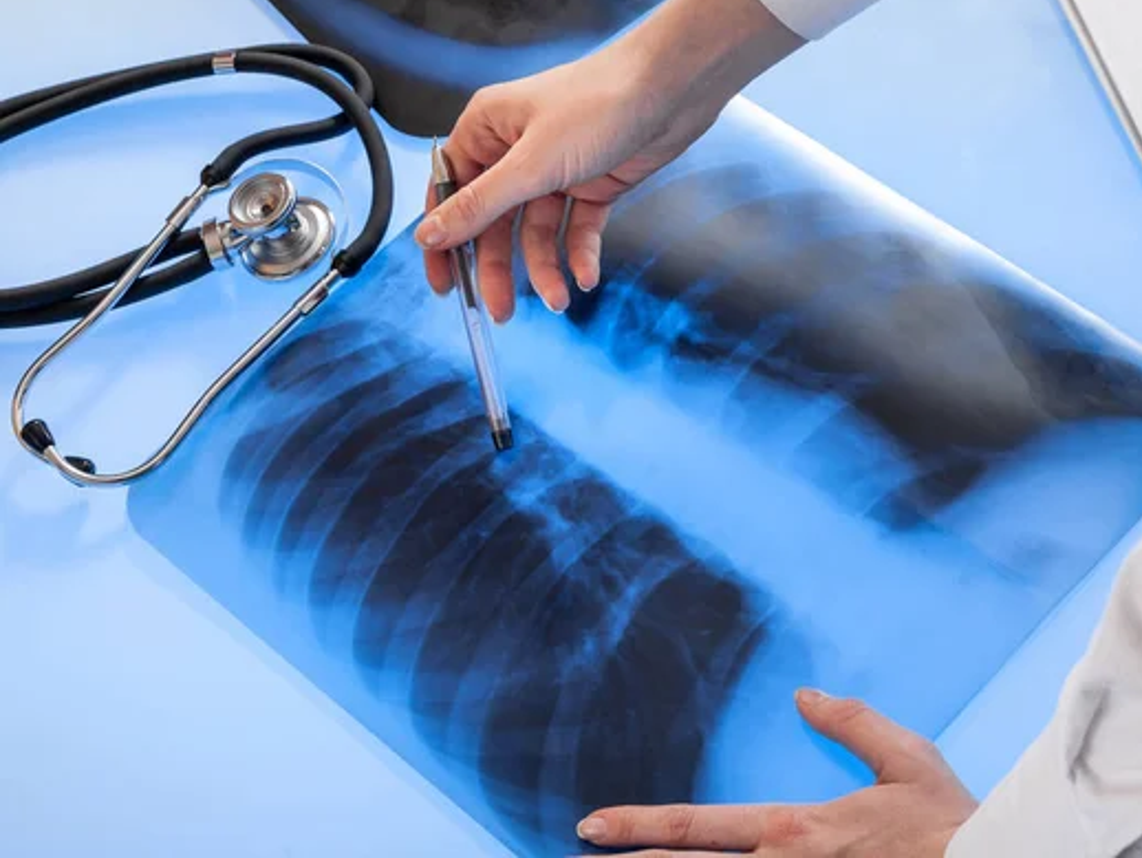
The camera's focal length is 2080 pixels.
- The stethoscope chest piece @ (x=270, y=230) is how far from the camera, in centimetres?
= 92.2
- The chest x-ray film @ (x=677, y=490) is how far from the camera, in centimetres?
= 87.5
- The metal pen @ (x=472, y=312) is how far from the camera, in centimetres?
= 87.8
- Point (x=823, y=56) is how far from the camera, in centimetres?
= 98.9
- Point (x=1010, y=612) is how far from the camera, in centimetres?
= 85.0
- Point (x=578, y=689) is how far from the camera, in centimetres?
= 83.7
